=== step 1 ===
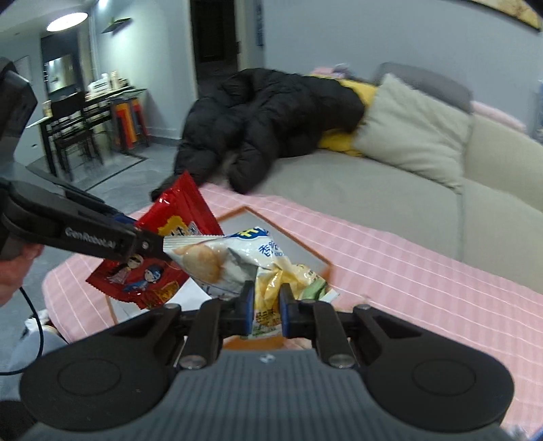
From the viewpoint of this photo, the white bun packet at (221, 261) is 0.15 meters away.
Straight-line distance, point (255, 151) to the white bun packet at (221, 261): 0.63 meters.
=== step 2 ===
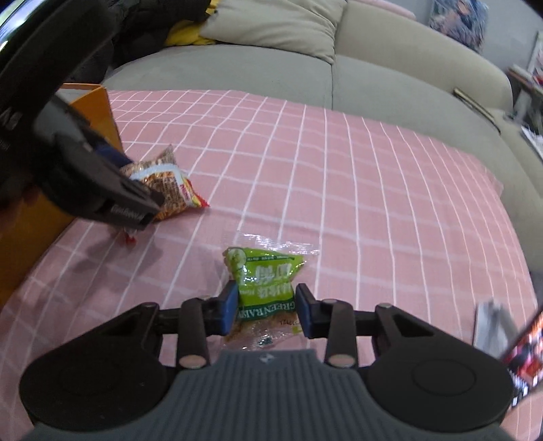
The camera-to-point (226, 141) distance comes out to 0.32 meters.
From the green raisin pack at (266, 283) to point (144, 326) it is 0.07 meters.
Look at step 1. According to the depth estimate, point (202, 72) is 3.39 meters from the camera.
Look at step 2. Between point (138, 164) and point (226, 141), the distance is 0.16 meters.
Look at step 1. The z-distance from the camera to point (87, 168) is 2.22 meters.
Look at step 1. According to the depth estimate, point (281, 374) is 0.05 meters from the camera.
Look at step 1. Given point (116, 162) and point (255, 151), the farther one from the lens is point (116, 162).
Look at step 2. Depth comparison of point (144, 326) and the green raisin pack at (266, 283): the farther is the green raisin pack at (266, 283).
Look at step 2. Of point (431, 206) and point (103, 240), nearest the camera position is point (103, 240).
